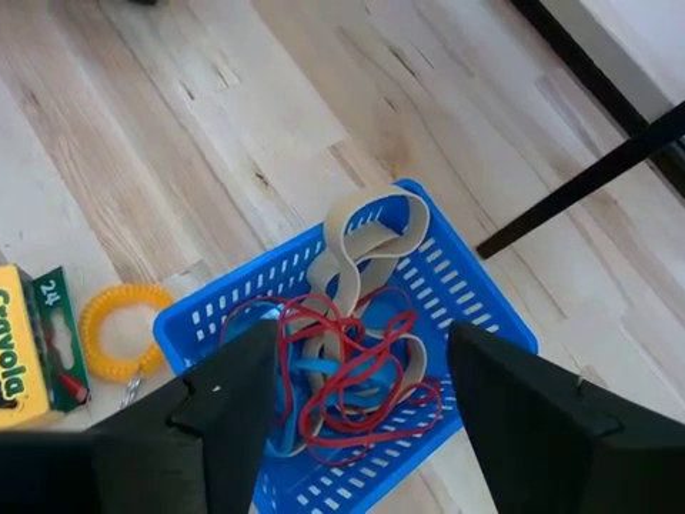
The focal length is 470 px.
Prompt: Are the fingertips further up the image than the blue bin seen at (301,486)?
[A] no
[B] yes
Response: B

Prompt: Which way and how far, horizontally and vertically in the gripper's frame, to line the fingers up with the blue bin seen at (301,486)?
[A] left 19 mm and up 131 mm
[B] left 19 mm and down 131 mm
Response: B

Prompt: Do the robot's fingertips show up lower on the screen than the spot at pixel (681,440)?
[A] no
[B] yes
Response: A

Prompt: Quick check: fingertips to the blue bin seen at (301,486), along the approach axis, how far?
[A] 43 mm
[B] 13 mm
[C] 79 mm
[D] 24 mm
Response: C

